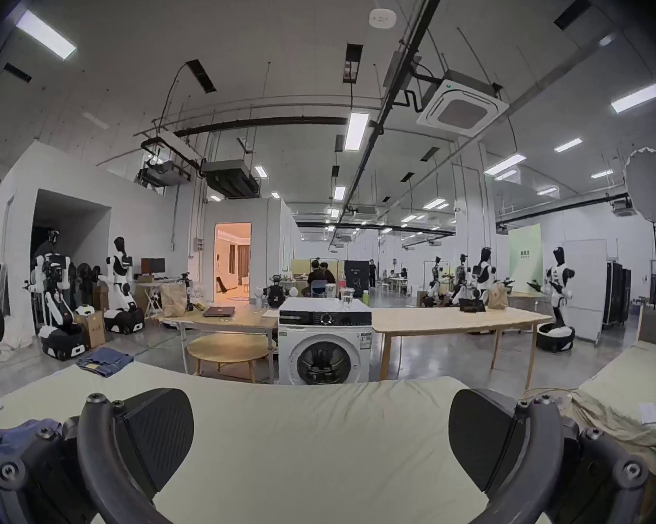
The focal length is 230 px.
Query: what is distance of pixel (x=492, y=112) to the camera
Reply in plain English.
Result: Somewhere near 215 centimetres.
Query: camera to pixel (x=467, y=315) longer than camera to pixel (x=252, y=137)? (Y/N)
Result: N
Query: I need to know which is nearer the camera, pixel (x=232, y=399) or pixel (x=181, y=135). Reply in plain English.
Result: Pixel (x=232, y=399).
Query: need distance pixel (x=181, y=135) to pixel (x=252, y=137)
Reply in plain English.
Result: Straight line: 313 centimetres.
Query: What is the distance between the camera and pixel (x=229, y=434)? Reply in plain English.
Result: Estimated at 54 centimetres.
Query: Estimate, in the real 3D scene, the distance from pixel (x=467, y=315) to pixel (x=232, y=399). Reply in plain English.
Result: About 186 centimetres, straight-line.
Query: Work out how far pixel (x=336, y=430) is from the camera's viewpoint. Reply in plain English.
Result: The depth is 61 centimetres.
